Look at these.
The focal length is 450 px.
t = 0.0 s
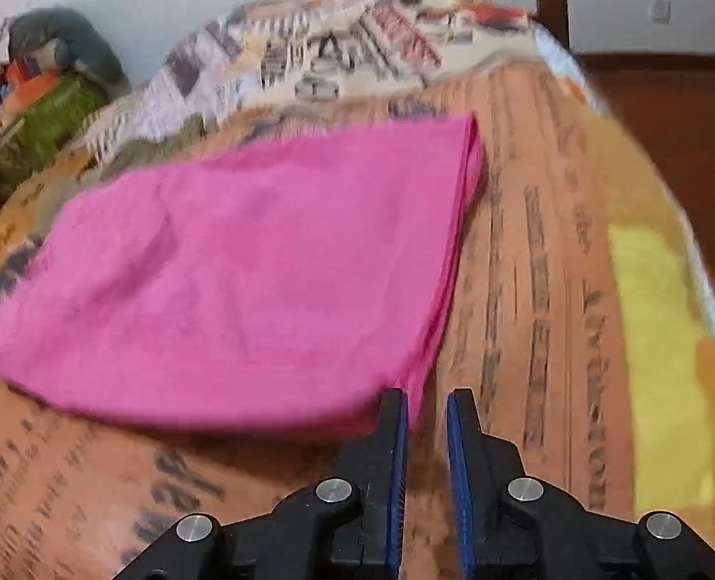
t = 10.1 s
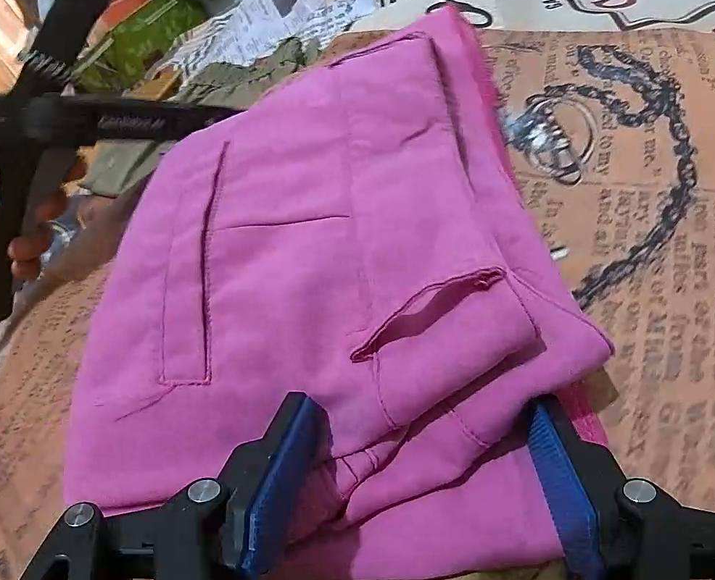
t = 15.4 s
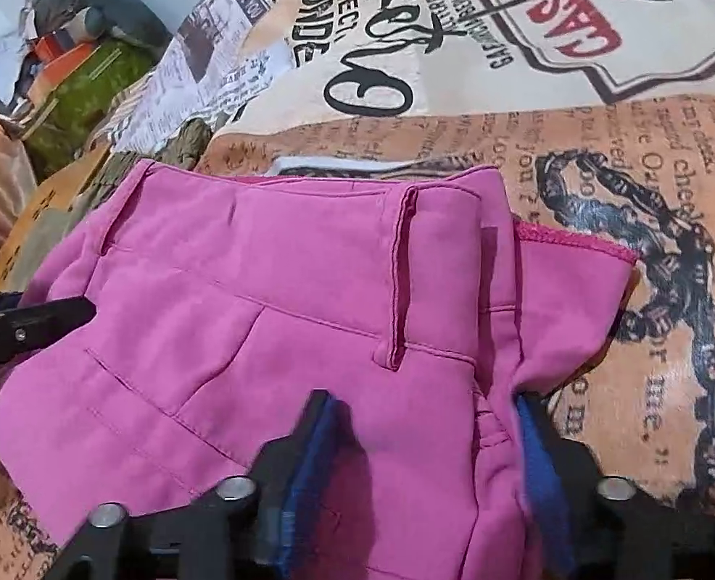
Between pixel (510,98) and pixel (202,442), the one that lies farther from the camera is pixel (510,98).
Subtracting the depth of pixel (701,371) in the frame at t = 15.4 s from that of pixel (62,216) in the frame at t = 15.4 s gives 37.0 centimetres.
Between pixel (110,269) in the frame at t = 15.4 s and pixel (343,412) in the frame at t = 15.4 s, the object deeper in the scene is pixel (110,269) in the frame at t = 15.4 s.
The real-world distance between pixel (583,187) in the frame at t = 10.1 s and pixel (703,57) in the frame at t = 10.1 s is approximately 12.5 centimetres.
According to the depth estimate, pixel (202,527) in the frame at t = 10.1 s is 6.7 centimetres from the camera.
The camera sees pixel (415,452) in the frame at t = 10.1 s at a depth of 10.9 centimetres.
